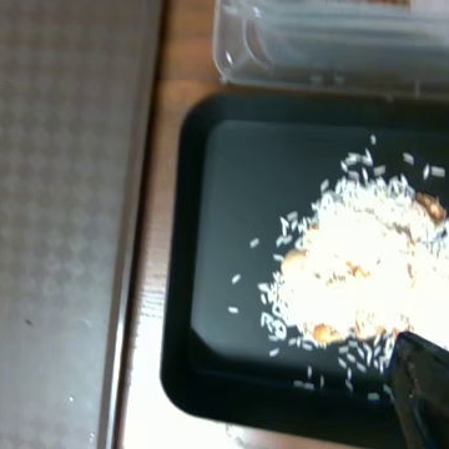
fingertips to the black tray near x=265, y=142 (mm; count right and up and forward as positive)	50, 12, 177
